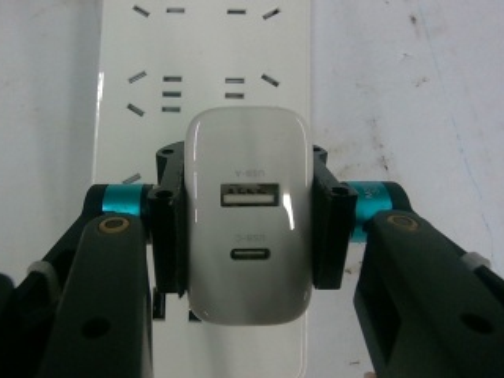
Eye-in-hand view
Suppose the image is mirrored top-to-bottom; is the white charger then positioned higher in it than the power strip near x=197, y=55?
yes
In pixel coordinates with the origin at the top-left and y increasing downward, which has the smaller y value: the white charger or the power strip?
the power strip
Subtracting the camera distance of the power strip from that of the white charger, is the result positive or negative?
negative
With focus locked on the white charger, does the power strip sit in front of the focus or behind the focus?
behind the focus
